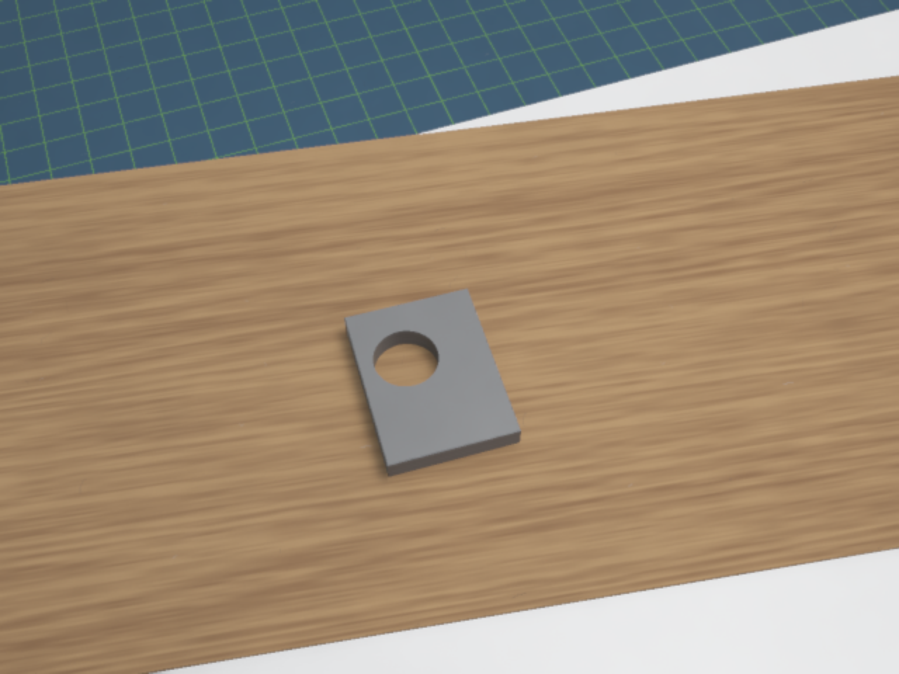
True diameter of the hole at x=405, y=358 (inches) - 1.2 inches
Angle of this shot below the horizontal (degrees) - 56°
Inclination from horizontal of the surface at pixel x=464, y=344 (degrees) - 0°
